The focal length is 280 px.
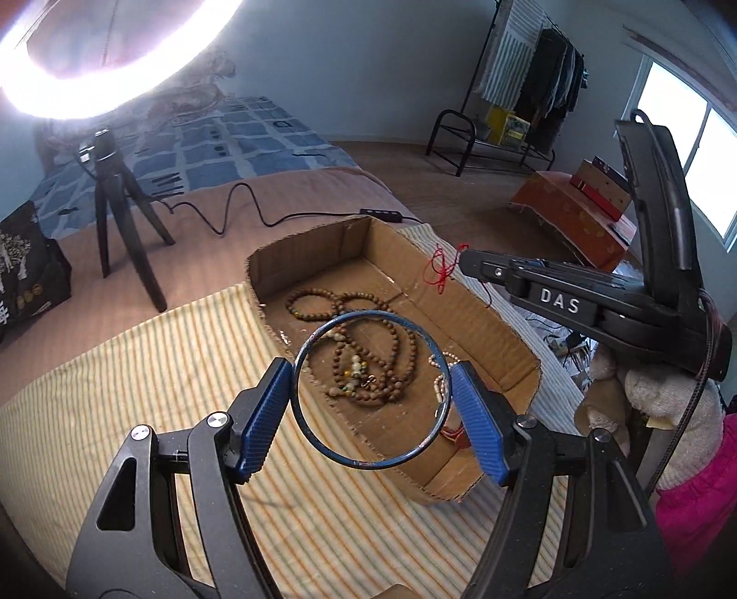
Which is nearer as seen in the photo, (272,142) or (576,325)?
(576,325)

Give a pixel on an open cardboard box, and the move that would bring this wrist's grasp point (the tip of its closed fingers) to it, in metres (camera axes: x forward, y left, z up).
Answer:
(498, 323), offset (0.131, -0.129, 0.003)

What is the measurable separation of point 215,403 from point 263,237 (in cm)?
23.3

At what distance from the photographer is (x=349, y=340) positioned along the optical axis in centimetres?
26.5

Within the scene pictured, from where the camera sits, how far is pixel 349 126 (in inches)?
63.43

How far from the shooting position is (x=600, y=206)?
1229mm

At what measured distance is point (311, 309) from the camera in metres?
0.287

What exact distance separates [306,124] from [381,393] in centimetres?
166.9

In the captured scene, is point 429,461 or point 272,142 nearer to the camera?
point 429,461

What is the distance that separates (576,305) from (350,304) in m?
0.235

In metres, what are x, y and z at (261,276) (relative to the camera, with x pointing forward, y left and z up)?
(0.268, 0.106, 0.014)

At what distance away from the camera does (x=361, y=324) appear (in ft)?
0.957

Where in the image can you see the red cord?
(438,272)

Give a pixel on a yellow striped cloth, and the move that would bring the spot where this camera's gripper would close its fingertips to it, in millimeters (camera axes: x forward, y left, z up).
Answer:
(161,369), offset (76, 194, -39)

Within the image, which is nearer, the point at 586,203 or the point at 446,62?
the point at 586,203

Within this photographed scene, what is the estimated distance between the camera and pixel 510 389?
265mm

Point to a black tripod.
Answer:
(115, 194)

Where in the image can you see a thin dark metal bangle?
(323,440)

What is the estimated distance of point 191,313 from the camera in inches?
10.05

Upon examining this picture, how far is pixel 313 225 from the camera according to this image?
406mm

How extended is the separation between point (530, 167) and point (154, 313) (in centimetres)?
339.1

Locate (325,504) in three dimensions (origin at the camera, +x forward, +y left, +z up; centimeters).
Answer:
(17.1, 3.4, -16.4)
